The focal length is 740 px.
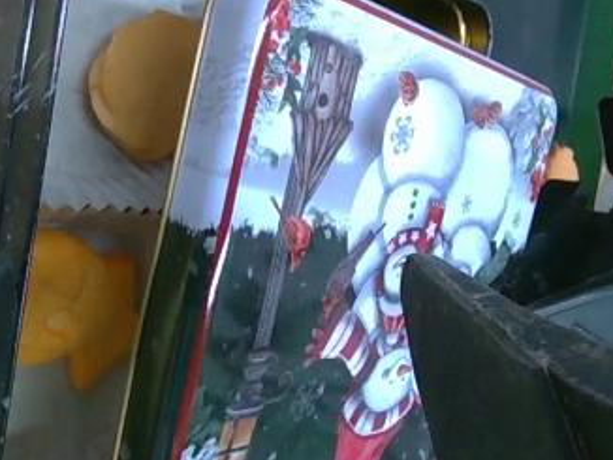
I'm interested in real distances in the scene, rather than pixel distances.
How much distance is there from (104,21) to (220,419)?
10.6cm

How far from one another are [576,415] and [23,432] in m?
0.16

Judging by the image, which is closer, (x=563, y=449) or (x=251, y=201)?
(x=563, y=449)

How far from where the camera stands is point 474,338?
112mm

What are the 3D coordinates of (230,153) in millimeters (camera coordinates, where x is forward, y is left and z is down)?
(155, 16, -16)

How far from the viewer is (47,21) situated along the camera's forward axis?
0.463 feet

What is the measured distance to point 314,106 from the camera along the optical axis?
16.9 centimetres

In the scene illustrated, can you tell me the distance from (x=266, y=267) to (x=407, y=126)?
5.9cm

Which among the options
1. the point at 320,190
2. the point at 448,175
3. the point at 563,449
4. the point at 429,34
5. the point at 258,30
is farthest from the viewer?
the point at 448,175

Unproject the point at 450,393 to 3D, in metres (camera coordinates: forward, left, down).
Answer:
(0.125, -0.023, 0.027)

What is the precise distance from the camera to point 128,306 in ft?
0.71

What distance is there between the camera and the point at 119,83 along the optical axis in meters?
0.20

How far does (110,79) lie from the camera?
19.5cm

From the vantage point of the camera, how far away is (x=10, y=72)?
0.15 metres

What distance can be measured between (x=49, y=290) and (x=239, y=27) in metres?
0.09

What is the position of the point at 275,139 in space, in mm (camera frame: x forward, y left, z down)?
(163, 7, -20)

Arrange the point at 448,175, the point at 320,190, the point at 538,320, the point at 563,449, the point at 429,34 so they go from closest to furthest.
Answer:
1. the point at 563,449
2. the point at 538,320
3. the point at 320,190
4. the point at 429,34
5. the point at 448,175

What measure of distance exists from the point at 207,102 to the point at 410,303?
0.194ft

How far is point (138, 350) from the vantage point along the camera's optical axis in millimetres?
167

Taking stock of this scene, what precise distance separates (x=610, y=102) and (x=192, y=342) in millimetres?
270

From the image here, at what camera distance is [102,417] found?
219 mm

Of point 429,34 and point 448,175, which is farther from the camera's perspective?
point 448,175

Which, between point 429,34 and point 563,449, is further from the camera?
point 429,34
